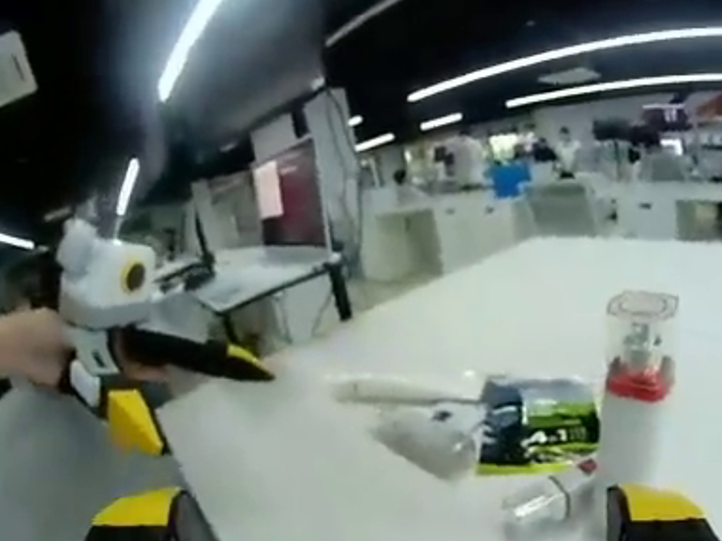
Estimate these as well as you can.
sensor-to-point <717, 227> distance (m): 2.09
point <115, 131> z distance from camera (m): 3.12
farther-by point <656, 93> vs point <72, 353> (m): 3.42
point <347, 462>/point <613, 230> farther from lens: point <613, 230>
distance between point <619, 14> and point <717, 227> (m): 2.60
depth to point <619, 14> (m): 2.95
